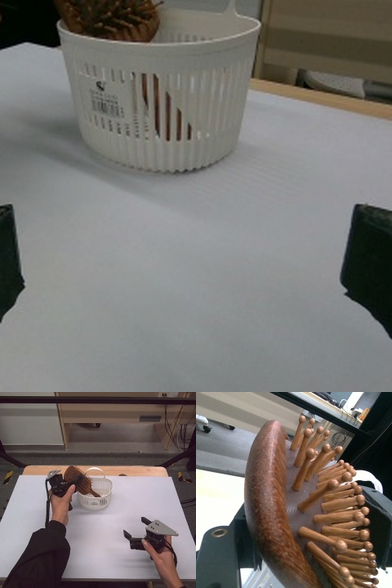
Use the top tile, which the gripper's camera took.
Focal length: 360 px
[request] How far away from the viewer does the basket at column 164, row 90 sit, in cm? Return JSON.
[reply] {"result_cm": 24.2}
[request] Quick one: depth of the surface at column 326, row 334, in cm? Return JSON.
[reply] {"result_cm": 18.2}
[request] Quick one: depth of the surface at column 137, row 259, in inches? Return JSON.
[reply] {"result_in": 8.4}
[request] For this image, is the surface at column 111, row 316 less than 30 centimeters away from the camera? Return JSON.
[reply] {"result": true}
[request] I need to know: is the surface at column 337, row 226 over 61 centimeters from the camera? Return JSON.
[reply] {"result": false}
